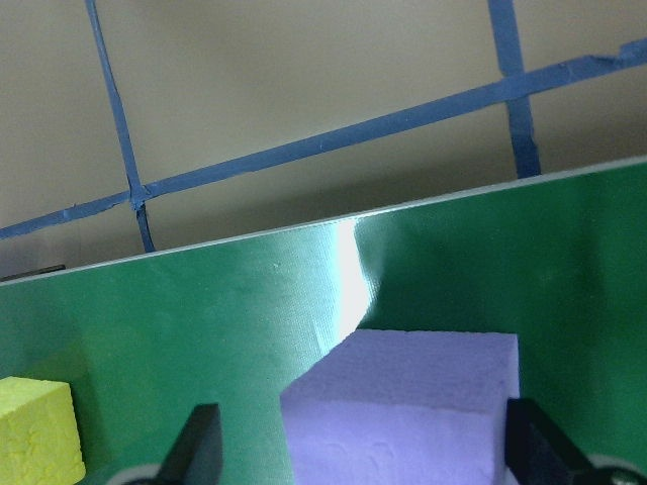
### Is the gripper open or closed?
The gripper is open, with its two dark fingers spread apart.

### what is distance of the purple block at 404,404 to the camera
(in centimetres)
12.5 cm.

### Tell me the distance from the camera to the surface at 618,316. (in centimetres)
14.6 cm.

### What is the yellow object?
It is a yellow block that looks like foam.

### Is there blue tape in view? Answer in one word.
Yes

